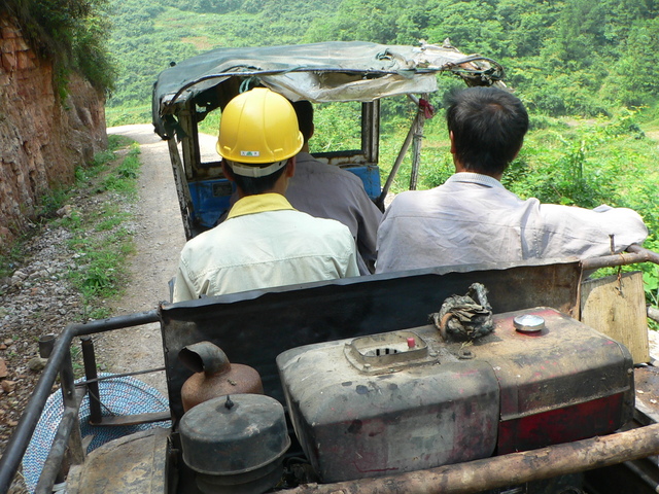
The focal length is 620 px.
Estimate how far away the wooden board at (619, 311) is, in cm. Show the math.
Endpoints: (634, 271), (634, 363)
True size ~ 34.7 cm
Apparent size = 363 - 271 = 92 px
Distance from the camera = focal length * true size / apparent size = 620 * 34.7 / 92 = 233.8 cm
